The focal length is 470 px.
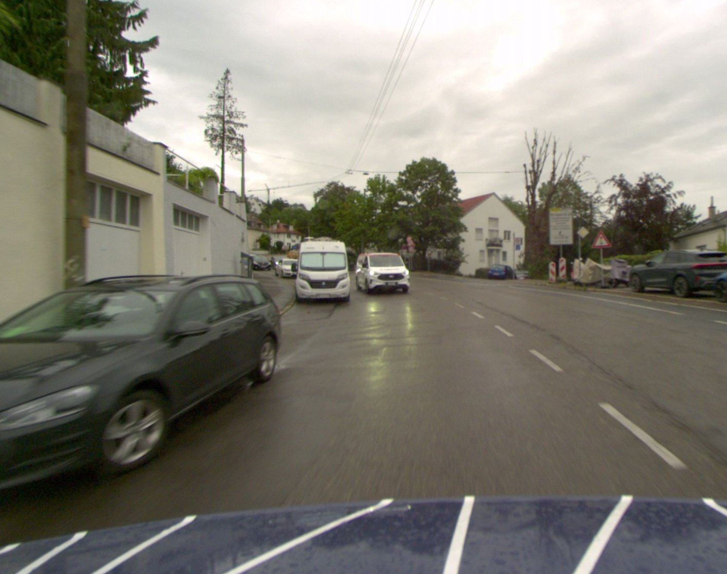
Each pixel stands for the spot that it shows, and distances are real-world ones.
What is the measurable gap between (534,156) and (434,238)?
2036 cm

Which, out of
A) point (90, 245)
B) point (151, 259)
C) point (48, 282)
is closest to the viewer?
point (48, 282)

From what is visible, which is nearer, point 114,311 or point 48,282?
point 114,311

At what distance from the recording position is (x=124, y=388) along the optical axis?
165 inches

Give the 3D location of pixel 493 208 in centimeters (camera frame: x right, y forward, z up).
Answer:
(1678, 5619, 984)

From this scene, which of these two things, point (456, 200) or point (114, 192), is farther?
point (456, 200)

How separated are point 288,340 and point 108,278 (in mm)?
3948

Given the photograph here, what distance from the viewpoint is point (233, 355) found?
5.85m

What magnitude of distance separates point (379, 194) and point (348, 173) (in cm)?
2240

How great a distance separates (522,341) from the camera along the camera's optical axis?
875 cm

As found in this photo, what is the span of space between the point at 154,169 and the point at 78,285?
4618 millimetres

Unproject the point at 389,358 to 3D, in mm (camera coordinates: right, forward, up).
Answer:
(559, 8295, -1241)

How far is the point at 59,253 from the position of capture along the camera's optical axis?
945cm

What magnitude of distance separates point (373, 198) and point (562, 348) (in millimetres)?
56296

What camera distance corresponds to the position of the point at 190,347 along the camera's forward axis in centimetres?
480

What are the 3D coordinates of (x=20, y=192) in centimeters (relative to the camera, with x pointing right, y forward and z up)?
(-512, 866, 151)

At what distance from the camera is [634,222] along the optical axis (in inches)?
1575

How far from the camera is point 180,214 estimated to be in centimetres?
1476

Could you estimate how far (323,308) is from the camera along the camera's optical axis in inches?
728

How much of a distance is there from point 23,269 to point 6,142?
1.93 meters

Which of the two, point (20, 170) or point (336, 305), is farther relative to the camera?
point (336, 305)

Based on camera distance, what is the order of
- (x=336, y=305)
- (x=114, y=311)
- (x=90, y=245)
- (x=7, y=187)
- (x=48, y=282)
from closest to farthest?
(x=114, y=311), (x=7, y=187), (x=48, y=282), (x=90, y=245), (x=336, y=305)

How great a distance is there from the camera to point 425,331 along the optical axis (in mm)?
10980
